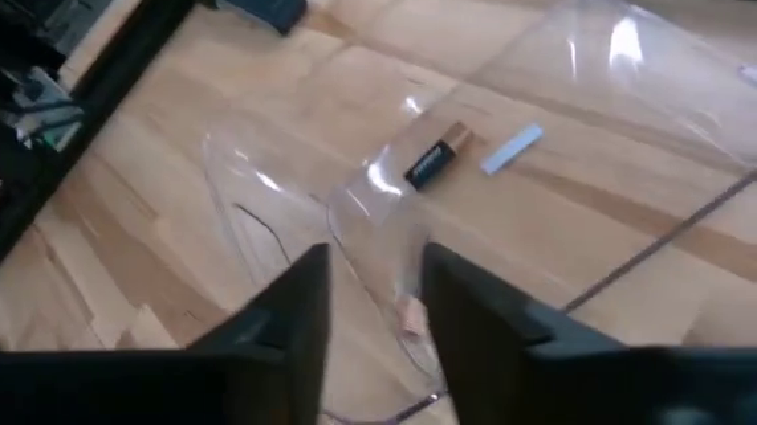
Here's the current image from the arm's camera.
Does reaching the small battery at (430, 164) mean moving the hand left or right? right
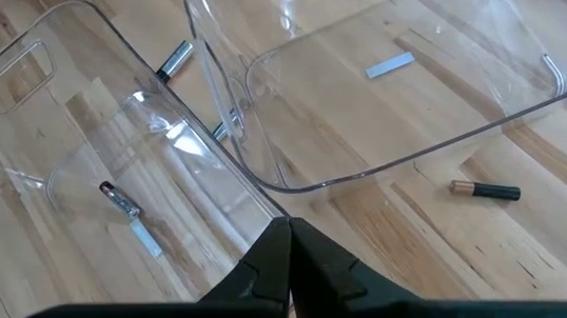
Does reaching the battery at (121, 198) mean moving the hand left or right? left
